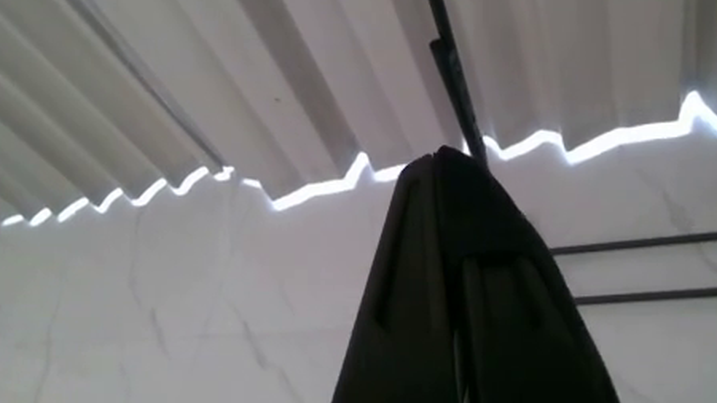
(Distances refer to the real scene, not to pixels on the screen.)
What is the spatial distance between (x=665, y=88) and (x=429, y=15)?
0.64 meters

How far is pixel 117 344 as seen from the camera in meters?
1.67

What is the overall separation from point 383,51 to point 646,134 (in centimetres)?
75.8

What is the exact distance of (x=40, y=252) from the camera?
6.874ft

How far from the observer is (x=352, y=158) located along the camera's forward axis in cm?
170.4

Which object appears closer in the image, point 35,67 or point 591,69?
point 591,69

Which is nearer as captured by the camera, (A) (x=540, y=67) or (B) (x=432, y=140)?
(A) (x=540, y=67)

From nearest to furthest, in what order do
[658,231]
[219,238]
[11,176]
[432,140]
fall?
[658,231]
[432,140]
[219,238]
[11,176]

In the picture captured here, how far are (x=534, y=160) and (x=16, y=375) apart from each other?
1.76 metres

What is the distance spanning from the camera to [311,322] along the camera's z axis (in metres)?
1.44

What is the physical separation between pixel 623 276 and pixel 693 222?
0.22 meters

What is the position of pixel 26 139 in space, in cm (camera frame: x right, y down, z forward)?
(-120.0, -22.7, 194.3)

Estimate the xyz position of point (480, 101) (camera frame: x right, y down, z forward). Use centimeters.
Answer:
(34.4, -28.2, 142.6)

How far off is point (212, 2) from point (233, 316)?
2.879ft

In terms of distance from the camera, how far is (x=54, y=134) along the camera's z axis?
1.92 m

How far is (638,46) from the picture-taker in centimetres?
119.3

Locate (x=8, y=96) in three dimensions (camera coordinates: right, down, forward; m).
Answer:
(-1.169, -0.355, 1.795)

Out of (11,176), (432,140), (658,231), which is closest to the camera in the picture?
(658,231)

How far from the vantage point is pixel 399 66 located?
4.416 feet

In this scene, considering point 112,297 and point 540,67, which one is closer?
point 540,67

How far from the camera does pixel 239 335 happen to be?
4.956ft

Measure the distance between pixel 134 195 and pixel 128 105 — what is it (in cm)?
42.4

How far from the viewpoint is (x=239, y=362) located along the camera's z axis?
1.45 metres
